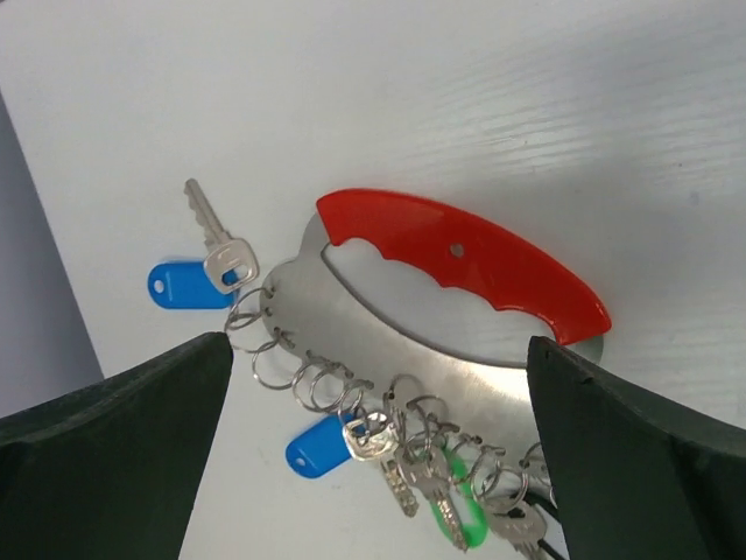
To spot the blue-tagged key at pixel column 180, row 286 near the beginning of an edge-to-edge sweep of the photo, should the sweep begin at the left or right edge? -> left
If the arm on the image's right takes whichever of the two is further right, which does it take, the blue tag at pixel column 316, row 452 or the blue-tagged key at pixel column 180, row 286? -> the blue tag
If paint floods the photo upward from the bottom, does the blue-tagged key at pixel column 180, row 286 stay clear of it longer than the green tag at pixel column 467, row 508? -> yes
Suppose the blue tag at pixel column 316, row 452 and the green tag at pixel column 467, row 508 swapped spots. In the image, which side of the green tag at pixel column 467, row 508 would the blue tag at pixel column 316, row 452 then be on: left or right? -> right
